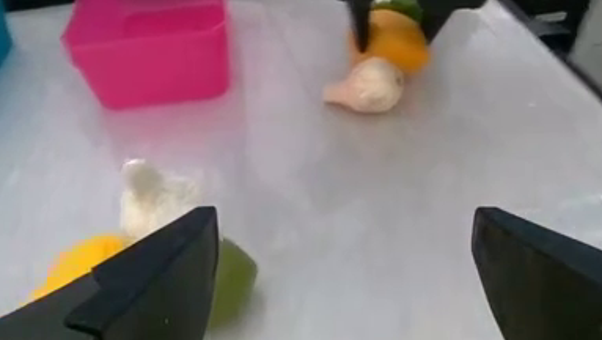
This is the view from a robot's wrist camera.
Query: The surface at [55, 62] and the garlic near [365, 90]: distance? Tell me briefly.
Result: roughly 30 cm
